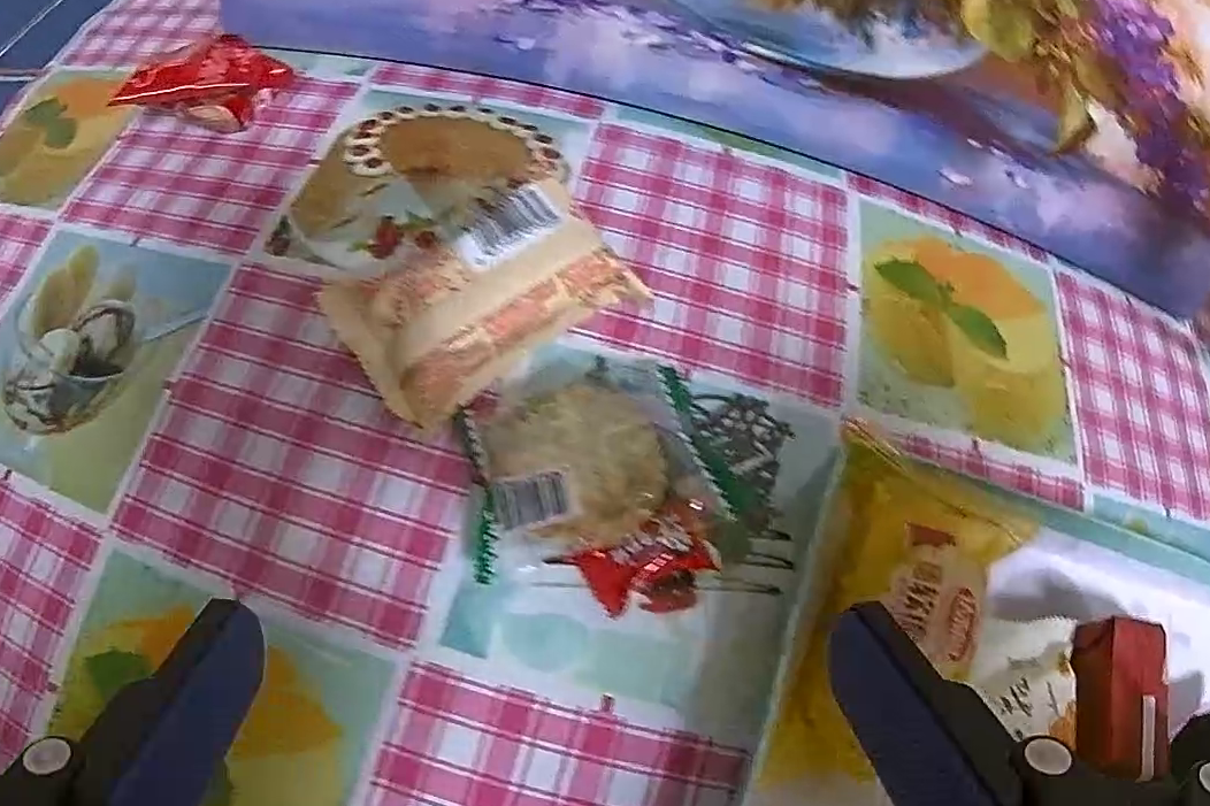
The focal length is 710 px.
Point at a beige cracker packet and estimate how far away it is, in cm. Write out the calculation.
Position in the image: (528, 270)
Endpoints: (363, 366), (596, 229)
Size in pixels = √((596 - 363)² + (366 - 229)²) = 270 px
True size ≈ 9.1 cm
Distance from the camera = focal length · true size / size in pixels = 710 · 9.1 / 270 = 23.9 cm
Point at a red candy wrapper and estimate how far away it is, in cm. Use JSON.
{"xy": [214, 78], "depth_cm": 26.1}
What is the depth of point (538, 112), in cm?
31.7
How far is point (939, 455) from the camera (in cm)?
24.0
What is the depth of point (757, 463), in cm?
23.8
